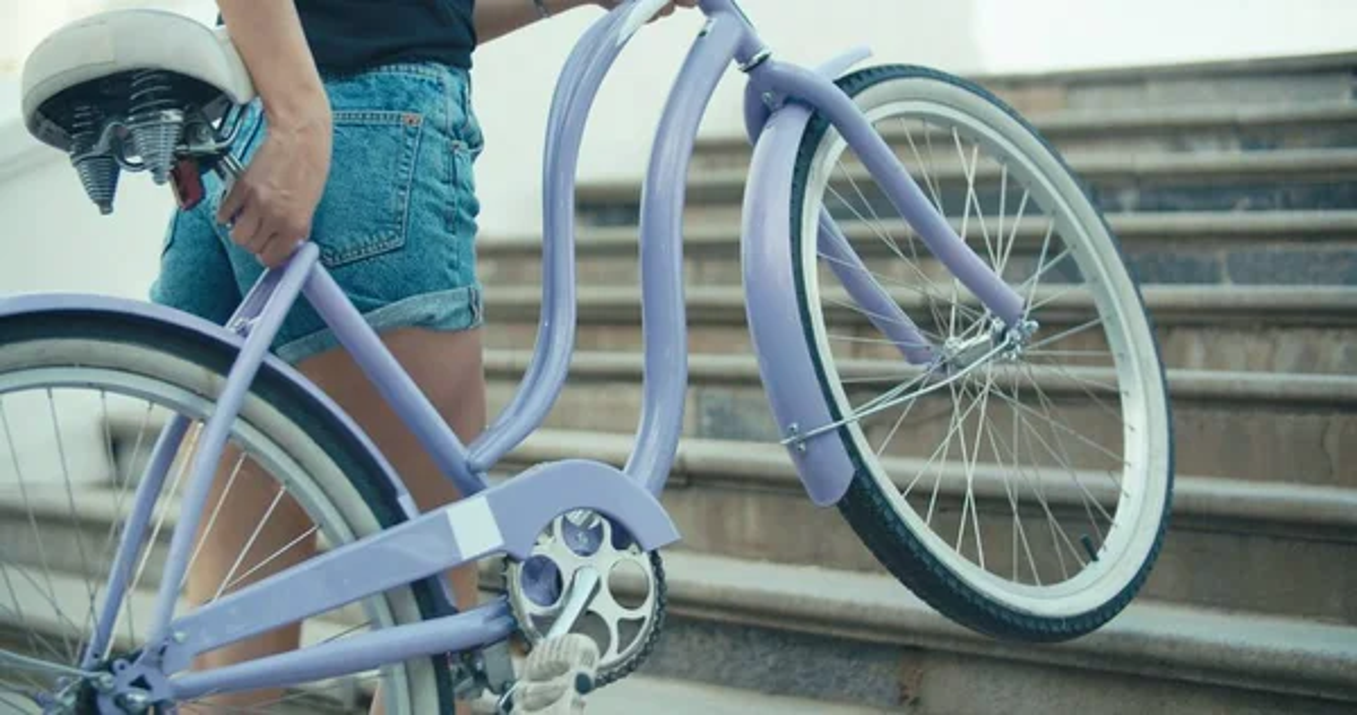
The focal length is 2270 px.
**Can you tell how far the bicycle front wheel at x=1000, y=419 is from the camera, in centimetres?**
The bicycle front wheel at x=1000, y=419 sits about 298.5 centimetres away.

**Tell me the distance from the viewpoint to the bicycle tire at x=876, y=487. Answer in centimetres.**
221.6 centimetres, roughly.

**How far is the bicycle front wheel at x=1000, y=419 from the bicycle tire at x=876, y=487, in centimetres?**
Close to 80.4 centimetres.

